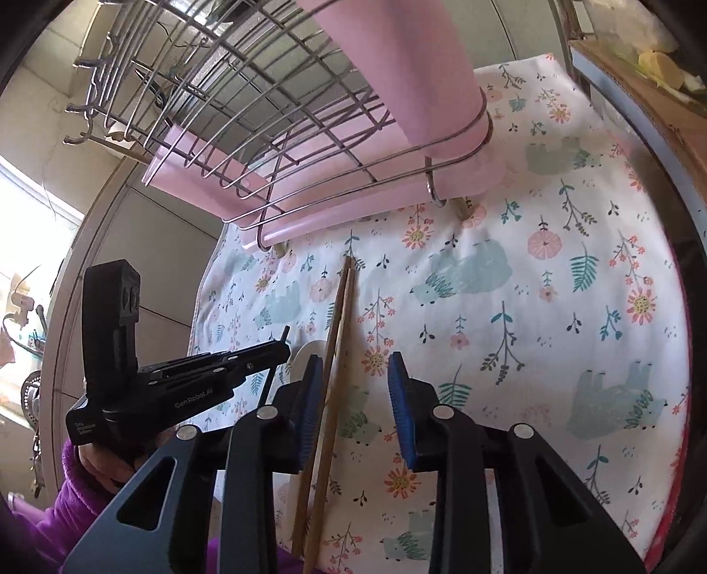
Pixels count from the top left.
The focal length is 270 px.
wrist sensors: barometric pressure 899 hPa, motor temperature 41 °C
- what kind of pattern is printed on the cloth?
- flowers, leafy sprigs and blue-green animal shapes
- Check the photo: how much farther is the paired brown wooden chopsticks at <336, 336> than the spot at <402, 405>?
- 0.11 meters
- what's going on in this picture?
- A black gripper is held over a patterned cloth with a pair of wooden chopsticks on it, while a wire rack with pink parts stands behind and a second black gripper device is held by someone in a purple sleeve at the left.
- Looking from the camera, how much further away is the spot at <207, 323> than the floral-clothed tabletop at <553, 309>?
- 0.20 meters
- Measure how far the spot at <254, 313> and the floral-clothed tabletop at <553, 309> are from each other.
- 0.26 meters
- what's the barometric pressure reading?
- 899 hPa
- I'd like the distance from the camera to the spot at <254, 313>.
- 0.27 meters
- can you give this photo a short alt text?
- Black gripper jaws reach toward wooden chopsticks on a patterned cloth beside a wire rack.
